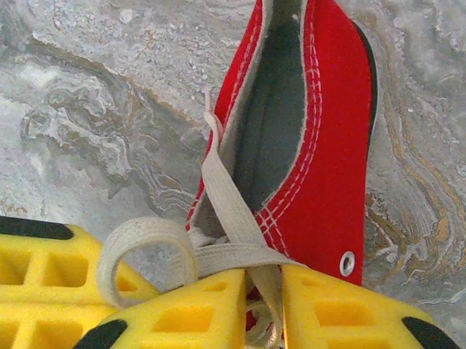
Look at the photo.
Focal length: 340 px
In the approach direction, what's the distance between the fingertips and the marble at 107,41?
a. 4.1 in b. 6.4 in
b
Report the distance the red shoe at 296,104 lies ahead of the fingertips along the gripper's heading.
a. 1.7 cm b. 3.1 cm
b
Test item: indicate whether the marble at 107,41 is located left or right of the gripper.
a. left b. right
a
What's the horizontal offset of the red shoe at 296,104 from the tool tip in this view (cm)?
Right: 1.0 cm
